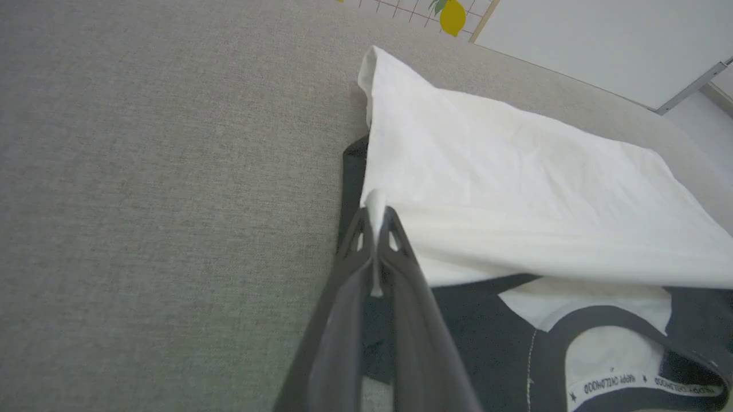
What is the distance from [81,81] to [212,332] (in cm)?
18.0

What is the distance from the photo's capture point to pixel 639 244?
0.22m

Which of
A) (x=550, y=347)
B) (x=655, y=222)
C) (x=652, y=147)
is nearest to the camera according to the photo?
(x=550, y=347)

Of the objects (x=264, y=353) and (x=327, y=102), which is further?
(x=327, y=102)

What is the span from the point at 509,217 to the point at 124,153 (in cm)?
24.0

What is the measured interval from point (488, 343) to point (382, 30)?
1.033ft

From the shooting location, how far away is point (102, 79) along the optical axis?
0.18m

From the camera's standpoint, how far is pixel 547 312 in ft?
0.59

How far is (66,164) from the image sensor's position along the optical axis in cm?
14.3

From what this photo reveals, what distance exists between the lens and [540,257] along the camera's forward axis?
0.18 metres

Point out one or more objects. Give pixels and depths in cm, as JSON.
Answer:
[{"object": "garment", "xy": [515, 195], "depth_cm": 20.6}]

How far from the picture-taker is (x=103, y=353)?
0.12m

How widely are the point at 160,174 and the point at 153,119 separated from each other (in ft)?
0.14

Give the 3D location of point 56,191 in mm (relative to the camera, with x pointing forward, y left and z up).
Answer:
(136, 157, 2)

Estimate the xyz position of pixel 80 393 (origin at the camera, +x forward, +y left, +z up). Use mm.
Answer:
(107, 117, -82)

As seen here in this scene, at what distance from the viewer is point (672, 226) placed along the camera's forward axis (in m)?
0.26

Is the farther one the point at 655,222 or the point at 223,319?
the point at 655,222

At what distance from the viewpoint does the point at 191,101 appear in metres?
0.18
